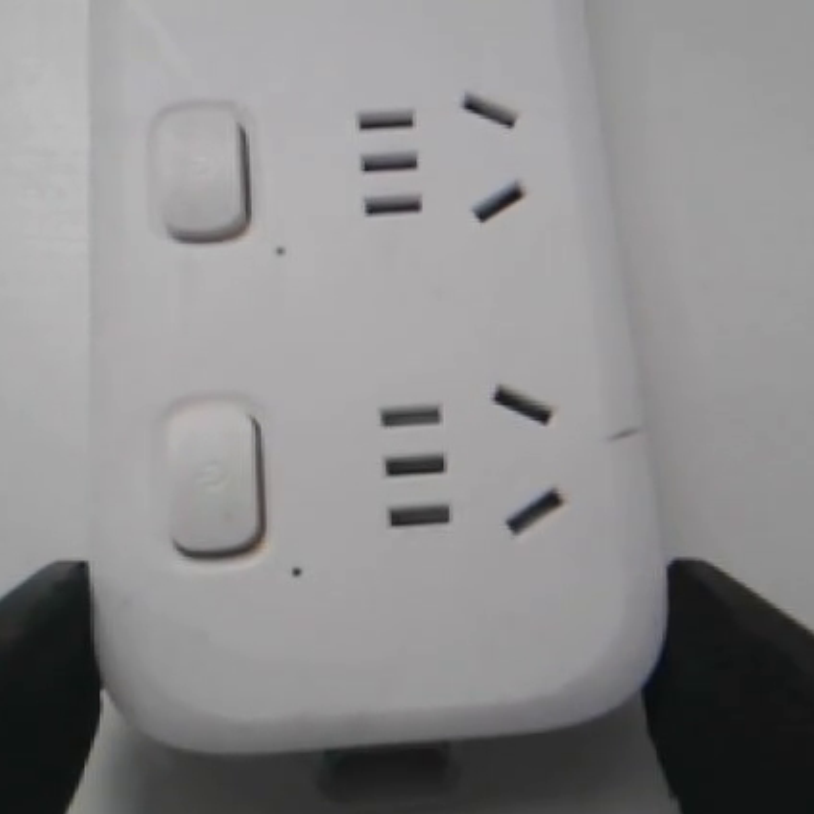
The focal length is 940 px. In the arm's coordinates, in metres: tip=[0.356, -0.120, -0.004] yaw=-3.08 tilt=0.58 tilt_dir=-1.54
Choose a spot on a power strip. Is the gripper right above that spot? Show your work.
Power strip: at (377, 346)
Where the gripper would land: (386, 670)
Error right in the image ≈ -0.002 m
Error up in the image ≈ 0.040 m
Image right, in the arm's axes = (cos(yaw), sin(yaw)) = (cos(-3.08), sin(-3.08)) = (-0.998, -0.062)
Image up, in the arm's axes = (-sin(yaw), cos(yaw)) = (0.062, -0.998)
Move = error right × image right + error up × image up = -0.002 × (-0.998, -0.062) + 0.040 × (0.062, -0.998) = (0.004, -0.040) m
New position = tip + move = (0.356, -0.120) + (0.004, -0.040) = (0.360, -0.160) m
Distance to move = √(0.004² + (-0.040)²) = 0.040 m
Lined up (within 0.02 m)? 0.040 ≥ 0.02, so no
